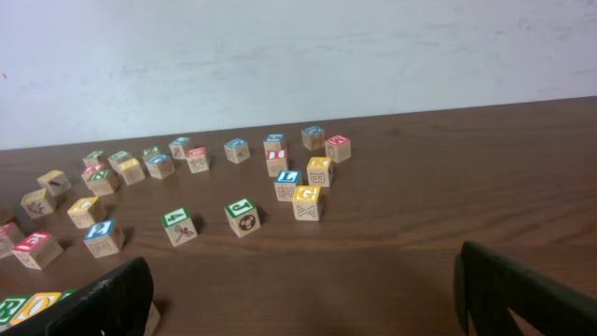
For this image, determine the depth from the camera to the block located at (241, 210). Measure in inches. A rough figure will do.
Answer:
14
